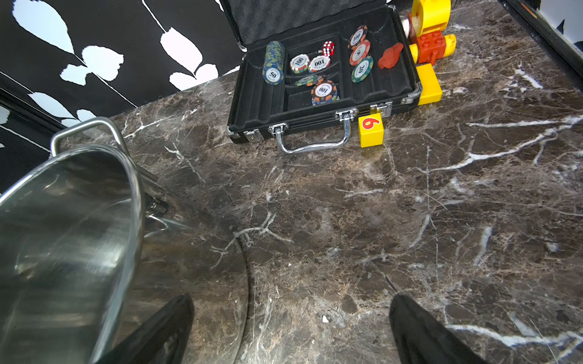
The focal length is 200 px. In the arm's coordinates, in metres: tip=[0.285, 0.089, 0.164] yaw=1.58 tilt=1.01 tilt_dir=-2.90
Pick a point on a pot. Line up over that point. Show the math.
Pot: pixel (63, 236)
Spot straight below the gripper: (336, 306)
Error right in the image: about -0.297 m
Error up in the image: about 0.065 m
Image right, in the arm's axes = (cos(yaw), sin(yaw)) = (cos(1.58), sin(1.58)) = (-0.009, 1.000)
Image up, in the arm's axes = (-sin(yaw), cos(yaw)) = (-1.000, -0.009)
Move = error right * image right + error up * image up = -0.297 * (-0.009, 1.000) + 0.065 * (-1.000, -0.009) = (-0.062, -0.298) m
New position = tip + move = (0.285, 0.089) + (-0.062, -0.298) = (0.223, -0.209) m
Distance to move = sqrt((-0.062)^2 + (-0.298)^2) = 0.304 m
Lined up to begin with (within 0.02 m)? 0.304 >= 0.02, so no
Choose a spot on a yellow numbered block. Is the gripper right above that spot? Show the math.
Yellow numbered block: pixel (371, 130)
Spot straight below the gripper: (336, 306)
Error right in the image: about 0.067 m
Error up in the image: about 0.180 m
Image right, in the arm's axes = (cos(yaw), sin(yaw)) = (cos(1.58), sin(1.58)) = (-0.009, 1.000)
Image up, in the arm's axes = (-sin(yaw), cos(yaw)) = (-1.000, -0.009)
Move = error right * image right + error up * image up = 0.067 * (-0.009, 1.000) + 0.180 * (-1.000, -0.009) = (-0.181, 0.065) m
New position = tip + move = (0.285, 0.089) + (-0.181, 0.065) = (0.104, 0.154) m
Distance to move = sqrt((-0.181)^2 + 0.065^2) = 0.192 m
Lined up (within 0.02 m)? 0.192 >= 0.02, so no
